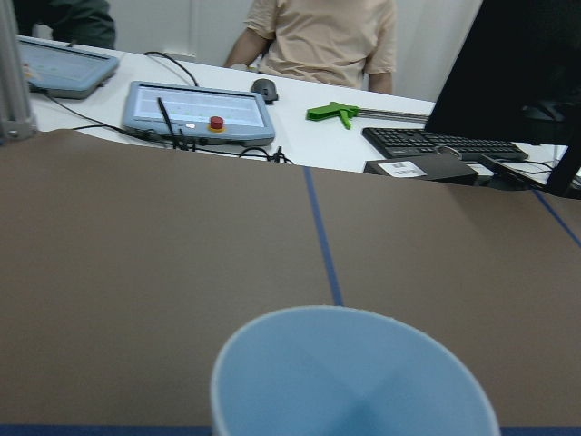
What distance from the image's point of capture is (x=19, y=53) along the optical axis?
0.504 m

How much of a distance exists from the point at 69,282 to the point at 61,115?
0.561 meters

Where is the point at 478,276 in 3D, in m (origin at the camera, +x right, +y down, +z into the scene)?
(0.227, 0.073, 0.506)

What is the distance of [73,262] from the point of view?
1.306 ft

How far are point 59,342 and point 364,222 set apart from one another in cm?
36.6

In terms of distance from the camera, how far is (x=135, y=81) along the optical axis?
3.095ft

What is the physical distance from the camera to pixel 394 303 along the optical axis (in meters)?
0.441

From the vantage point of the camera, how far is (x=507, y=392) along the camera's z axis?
0.378 metres

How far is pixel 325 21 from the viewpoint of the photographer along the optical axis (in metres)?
1.426

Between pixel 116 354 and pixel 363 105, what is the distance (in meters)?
1.002

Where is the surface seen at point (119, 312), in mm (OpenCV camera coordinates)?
(-149, 84, 364)

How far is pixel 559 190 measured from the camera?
0.787 m

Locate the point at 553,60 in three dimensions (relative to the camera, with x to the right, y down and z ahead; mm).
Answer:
(440, -261, 698)

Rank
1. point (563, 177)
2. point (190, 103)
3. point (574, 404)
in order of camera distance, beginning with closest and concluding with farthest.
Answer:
point (574, 404), point (563, 177), point (190, 103)

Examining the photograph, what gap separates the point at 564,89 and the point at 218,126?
63.8 centimetres

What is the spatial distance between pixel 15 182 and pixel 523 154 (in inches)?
43.83

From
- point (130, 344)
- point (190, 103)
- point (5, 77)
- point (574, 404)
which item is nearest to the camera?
point (130, 344)

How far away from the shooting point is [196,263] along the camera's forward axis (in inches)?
16.89

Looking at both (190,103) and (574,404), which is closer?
(574,404)

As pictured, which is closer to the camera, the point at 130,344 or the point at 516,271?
the point at 130,344

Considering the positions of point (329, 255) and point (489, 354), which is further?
point (329, 255)

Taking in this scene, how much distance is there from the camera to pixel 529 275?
0.527m

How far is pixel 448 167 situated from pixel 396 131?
25.5 centimetres
